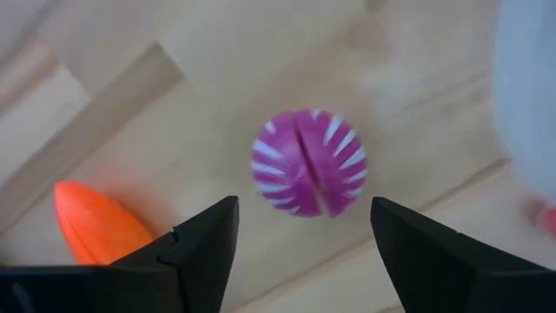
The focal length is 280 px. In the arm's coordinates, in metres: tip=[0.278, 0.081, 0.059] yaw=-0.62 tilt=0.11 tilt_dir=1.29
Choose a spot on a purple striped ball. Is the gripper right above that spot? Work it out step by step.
Purple striped ball: at (307, 156)
Going straight down, the gripper lands at: (304, 186)
Error right in the picture: about 0.002 m
Error up in the picture: about 0.015 m
Picture right, in the arm's axes = (cos(yaw), sin(yaw)) = (cos(-0.62), sin(-0.62)) = (0.814, -0.581)
Picture up, in the arm's axes = (-sin(yaw), cos(yaw)) = (0.581, 0.814)
Move = error right * picture right + error up * picture up = 0.002 * (0.814, -0.581) + 0.015 * (0.581, 0.814) = (0.010, 0.011) m
New position = tip + move = (0.278, 0.081) + (0.010, 0.011) = (0.288, 0.092) m
Distance to move = sqrt(0.010^2 + 0.011^2) = 0.015 m
Lined up (within 0.02 m)? 0.015 < 0.02, so yes
